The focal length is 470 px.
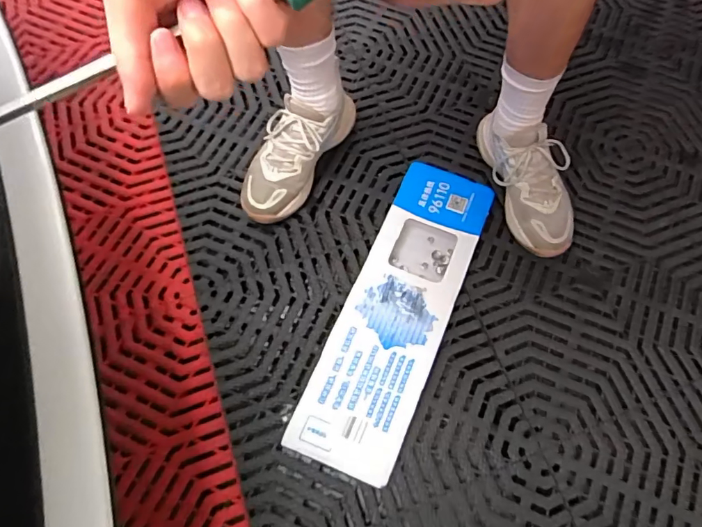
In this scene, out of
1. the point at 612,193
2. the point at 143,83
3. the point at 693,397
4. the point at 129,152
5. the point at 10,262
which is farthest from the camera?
the point at 129,152

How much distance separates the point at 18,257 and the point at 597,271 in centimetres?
73.2

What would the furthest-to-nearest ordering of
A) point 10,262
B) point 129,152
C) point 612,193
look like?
point 129,152, point 612,193, point 10,262

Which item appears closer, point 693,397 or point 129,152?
point 693,397

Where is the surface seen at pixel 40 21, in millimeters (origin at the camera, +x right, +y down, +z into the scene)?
(-599, -472, 996)

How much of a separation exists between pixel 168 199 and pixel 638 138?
0.81m

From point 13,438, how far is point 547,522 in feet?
1.91

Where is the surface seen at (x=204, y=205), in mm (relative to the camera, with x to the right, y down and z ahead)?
(-237, -97, 814)

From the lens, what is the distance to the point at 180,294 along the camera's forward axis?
75.0 centimetres

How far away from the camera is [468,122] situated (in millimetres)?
836

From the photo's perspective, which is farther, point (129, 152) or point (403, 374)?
point (129, 152)

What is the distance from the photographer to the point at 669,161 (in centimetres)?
74.6

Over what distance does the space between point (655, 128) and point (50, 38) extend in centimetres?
114.7

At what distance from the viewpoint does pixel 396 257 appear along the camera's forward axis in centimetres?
72.9

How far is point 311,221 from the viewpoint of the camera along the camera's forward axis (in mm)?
786

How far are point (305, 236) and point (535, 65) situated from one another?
0.42 meters

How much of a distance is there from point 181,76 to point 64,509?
35.5cm

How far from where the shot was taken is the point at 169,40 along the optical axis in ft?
0.78

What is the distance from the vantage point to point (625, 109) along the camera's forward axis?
2.718 ft

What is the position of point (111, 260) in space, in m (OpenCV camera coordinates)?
(-0.366, -0.006, 0.781)

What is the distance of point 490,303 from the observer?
0.71m

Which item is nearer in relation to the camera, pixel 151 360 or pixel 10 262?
pixel 10 262

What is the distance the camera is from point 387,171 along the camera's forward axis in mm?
812
